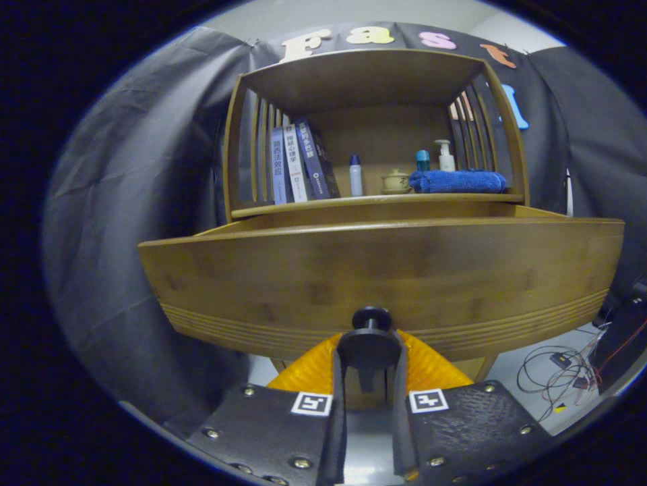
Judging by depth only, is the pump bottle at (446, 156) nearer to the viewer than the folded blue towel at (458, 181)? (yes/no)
No.
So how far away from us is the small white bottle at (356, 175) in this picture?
Roughly 0.57 meters.
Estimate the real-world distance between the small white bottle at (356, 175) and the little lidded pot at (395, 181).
Roughly 0.11 meters.
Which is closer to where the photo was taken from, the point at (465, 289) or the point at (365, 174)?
The point at (465, 289).
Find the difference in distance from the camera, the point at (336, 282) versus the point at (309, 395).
Roughly 0.08 meters.
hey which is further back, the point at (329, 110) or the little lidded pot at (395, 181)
The point at (329, 110).
